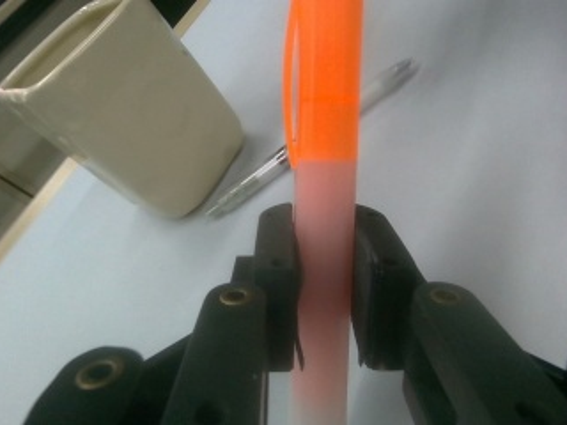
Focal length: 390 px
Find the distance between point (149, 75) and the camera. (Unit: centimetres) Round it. The camera depth at point (149, 75) is 19 centimeters.
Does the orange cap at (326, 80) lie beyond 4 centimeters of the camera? yep
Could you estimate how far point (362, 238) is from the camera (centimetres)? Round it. From where the picture was taken, point (362, 238) is about 9 centimeters away.
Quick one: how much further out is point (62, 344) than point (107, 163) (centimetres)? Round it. Point (62, 344) sits deeper in the scene than point (107, 163), by 3 centimeters.
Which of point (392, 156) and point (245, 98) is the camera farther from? Comparing how far point (392, 156) and point (245, 98) are from the camera, the farther is point (245, 98).
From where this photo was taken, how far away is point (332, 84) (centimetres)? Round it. The camera depth at point (332, 84) is 8 centimeters.
